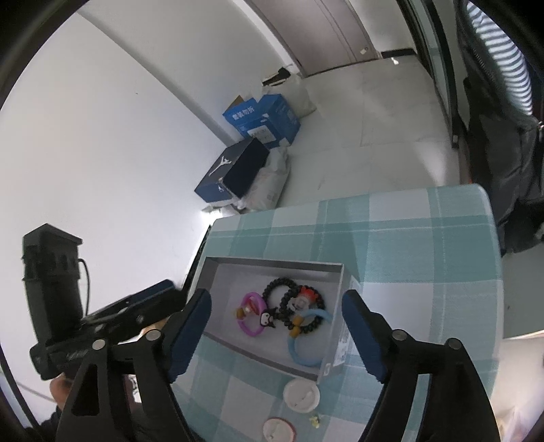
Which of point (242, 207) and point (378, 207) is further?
point (242, 207)

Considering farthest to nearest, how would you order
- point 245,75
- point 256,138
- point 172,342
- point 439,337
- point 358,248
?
point 245,75, point 256,138, point 358,248, point 439,337, point 172,342

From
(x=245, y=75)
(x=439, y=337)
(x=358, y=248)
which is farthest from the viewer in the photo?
(x=245, y=75)

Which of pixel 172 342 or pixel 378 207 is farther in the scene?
pixel 378 207

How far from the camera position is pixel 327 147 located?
3.288 ft

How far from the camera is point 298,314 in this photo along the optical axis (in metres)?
0.209

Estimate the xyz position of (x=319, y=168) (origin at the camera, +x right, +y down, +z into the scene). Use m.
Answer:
(0.203, -0.324, 0.957)

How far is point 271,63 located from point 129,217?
176.3 centimetres

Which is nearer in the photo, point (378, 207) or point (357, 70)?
point (378, 207)

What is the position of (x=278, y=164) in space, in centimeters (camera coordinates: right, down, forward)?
(0.4, -34.9, 97.7)

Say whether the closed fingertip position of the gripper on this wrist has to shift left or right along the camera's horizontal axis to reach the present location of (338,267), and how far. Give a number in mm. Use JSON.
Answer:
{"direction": "right", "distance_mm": 48}

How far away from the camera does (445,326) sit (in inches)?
5.12

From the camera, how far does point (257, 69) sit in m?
1.329

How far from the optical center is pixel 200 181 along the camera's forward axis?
3.422 ft

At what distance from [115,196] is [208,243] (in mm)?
699

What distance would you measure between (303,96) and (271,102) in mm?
285

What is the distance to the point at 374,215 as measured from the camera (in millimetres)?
226

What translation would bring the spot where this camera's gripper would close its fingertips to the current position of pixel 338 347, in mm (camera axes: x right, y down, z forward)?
(49, 55, 21)

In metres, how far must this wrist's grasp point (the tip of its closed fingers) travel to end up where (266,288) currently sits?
0.137

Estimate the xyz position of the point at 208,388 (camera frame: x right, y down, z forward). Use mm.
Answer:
(-100, 220, 232)

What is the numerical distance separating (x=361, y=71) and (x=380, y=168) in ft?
4.088

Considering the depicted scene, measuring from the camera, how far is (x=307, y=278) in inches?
8.90

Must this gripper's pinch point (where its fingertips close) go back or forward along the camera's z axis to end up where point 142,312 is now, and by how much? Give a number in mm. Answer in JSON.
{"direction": "back", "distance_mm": 20}

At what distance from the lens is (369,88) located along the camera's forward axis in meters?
1.088

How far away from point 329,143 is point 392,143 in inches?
13.35

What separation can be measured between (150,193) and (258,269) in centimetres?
86.0

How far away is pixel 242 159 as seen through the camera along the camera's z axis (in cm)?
91.2
